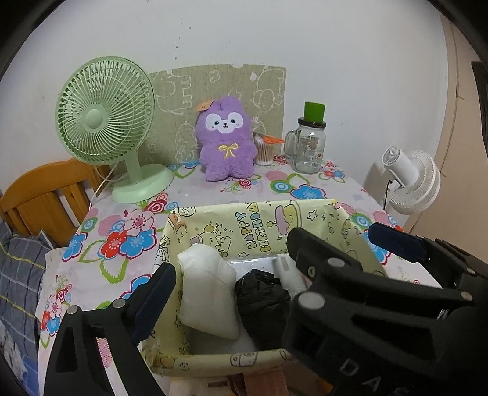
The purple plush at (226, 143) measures 0.131m across.
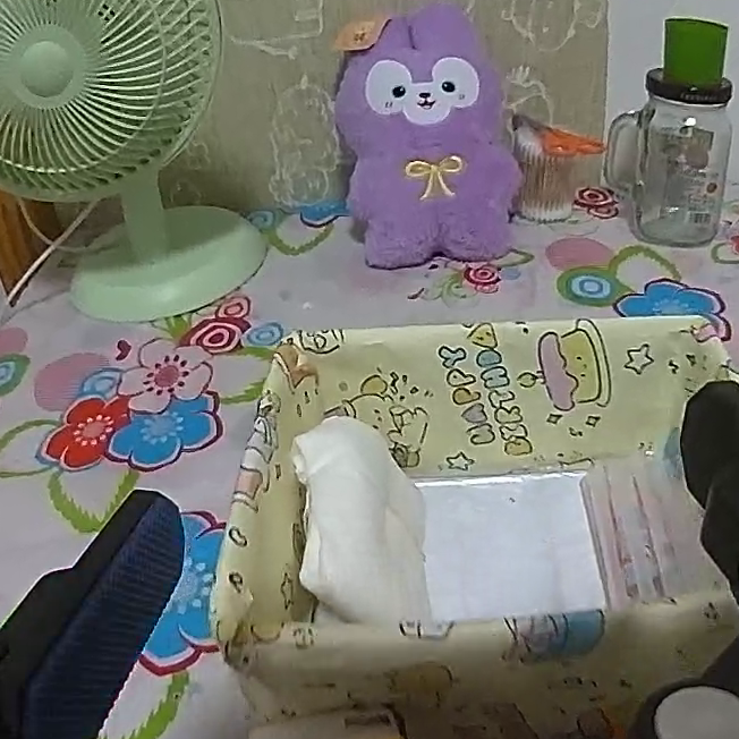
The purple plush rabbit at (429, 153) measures 0.137m across.
